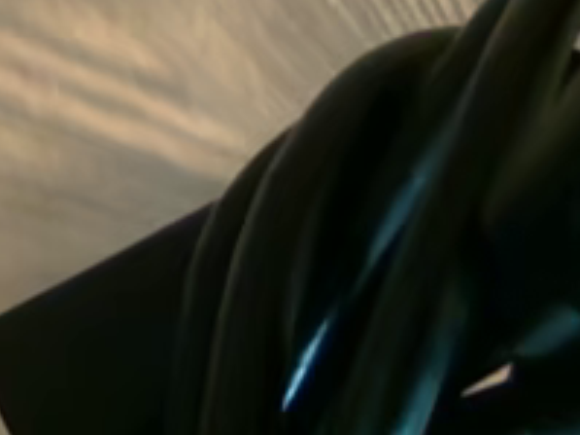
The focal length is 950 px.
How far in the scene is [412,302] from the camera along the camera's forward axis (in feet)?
0.288

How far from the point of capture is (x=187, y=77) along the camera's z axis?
0.257 m

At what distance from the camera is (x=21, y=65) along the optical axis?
0.227 meters

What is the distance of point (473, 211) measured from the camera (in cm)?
8.9

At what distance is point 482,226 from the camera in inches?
3.50

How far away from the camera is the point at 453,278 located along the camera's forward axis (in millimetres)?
88

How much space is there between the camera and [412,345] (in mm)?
87
